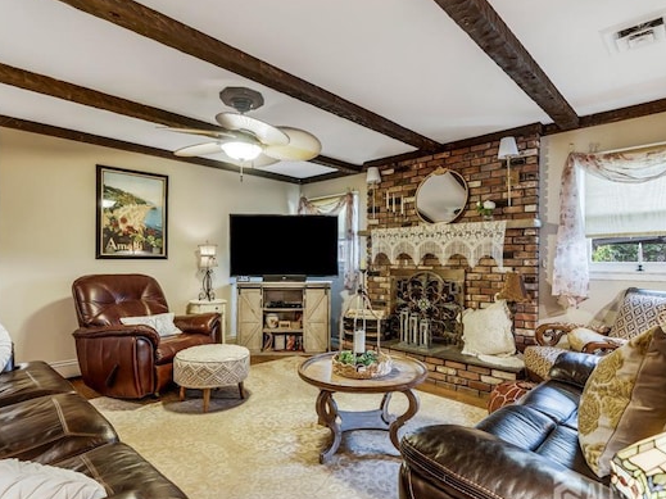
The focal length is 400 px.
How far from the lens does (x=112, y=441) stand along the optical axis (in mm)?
1594

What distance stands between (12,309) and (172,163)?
83.5 inches

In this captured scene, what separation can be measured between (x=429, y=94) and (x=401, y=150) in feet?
4.97

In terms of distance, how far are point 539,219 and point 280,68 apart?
2555mm

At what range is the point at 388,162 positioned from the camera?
15.5 ft

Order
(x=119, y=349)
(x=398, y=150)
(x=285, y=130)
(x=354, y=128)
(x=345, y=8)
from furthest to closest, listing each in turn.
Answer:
1. (x=398, y=150)
2. (x=354, y=128)
3. (x=119, y=349)
4. (x=285, y=130)
5. (x=345, y=8)

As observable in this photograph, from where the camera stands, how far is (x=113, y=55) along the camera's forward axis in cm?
243

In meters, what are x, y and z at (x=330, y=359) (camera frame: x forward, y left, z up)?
(2.70, 0.01, -0.75)

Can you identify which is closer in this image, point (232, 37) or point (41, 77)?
point (232, 37)

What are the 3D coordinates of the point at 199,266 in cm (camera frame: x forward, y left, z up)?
(487, 161, -20)

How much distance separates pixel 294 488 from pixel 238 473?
339 mm

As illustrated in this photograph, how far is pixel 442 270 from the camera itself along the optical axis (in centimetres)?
416

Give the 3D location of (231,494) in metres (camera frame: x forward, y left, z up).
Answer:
(1.94, 0.49, -1.19)

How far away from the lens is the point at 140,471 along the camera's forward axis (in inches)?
51.6

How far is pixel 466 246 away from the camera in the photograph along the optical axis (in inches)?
153

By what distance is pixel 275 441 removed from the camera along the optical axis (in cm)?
248

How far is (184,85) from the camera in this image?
2818mm

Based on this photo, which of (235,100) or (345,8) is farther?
(235,100)

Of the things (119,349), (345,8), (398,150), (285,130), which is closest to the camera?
(345,8)

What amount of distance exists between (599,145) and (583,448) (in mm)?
2815

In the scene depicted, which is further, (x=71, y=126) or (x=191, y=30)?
(x=71, y=126)

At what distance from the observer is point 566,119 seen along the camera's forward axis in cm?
316

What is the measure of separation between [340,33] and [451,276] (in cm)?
269
